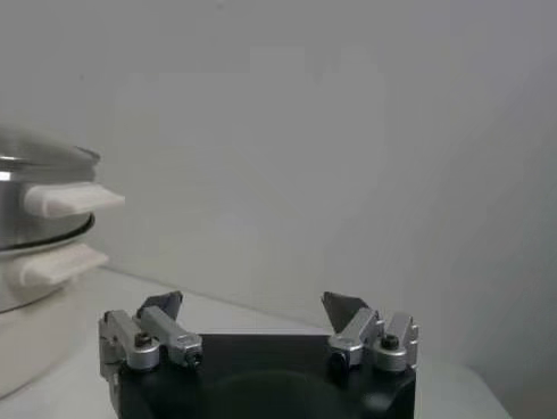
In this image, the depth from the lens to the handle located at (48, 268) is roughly 31 cm.
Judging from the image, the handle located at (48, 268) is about 9 cm long.
